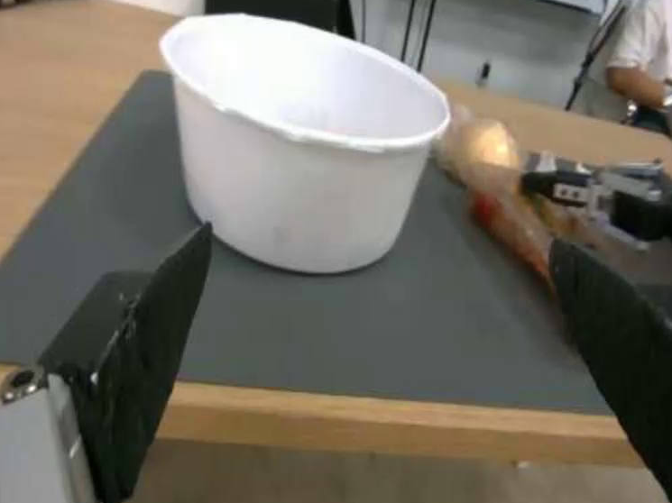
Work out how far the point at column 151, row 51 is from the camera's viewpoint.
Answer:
~616 millimetres
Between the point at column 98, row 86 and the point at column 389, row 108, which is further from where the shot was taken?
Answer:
the point at column 98, row 86
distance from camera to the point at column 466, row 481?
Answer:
~1181 millimetres
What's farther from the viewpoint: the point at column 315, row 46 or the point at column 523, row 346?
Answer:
the point at column 315, row 46
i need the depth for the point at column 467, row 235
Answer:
~420 millimetres
